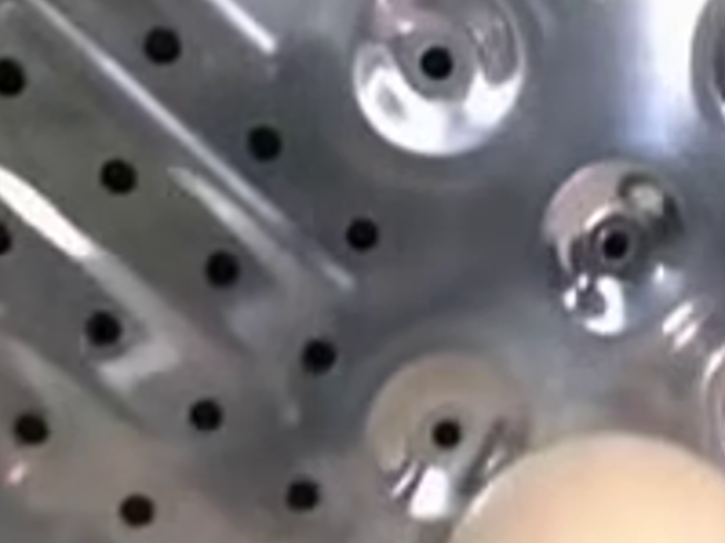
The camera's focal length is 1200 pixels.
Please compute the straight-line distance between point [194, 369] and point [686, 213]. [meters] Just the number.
0.103
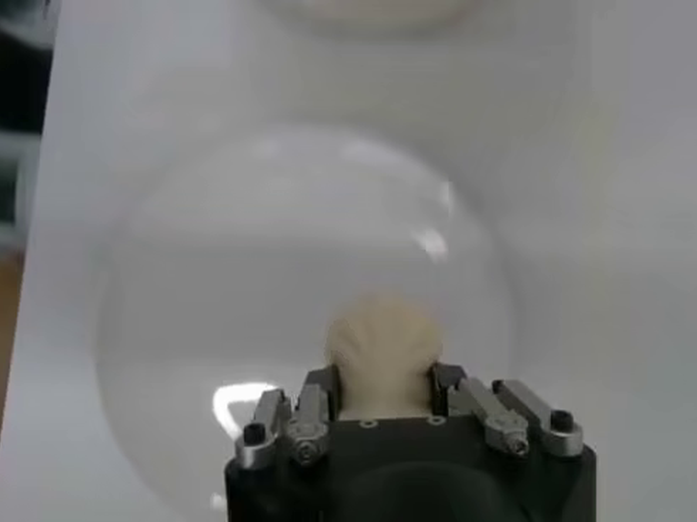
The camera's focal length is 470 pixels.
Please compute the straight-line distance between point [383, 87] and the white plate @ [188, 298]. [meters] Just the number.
0.241
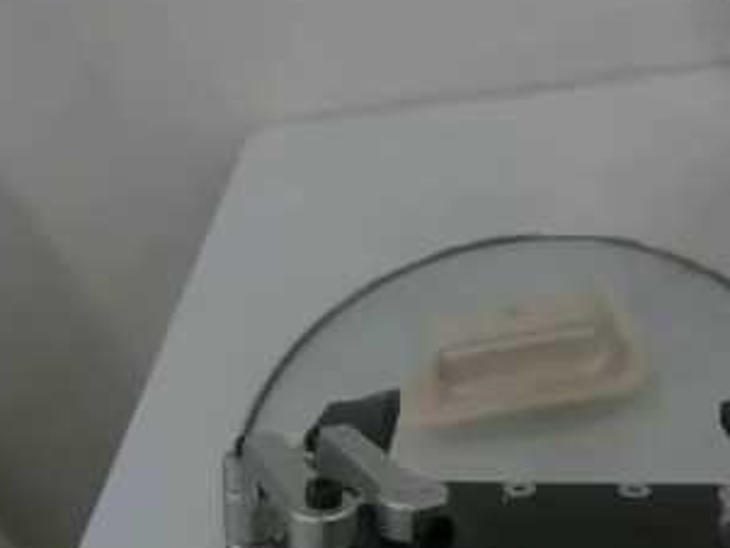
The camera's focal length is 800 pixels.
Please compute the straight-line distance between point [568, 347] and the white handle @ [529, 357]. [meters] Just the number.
0.018
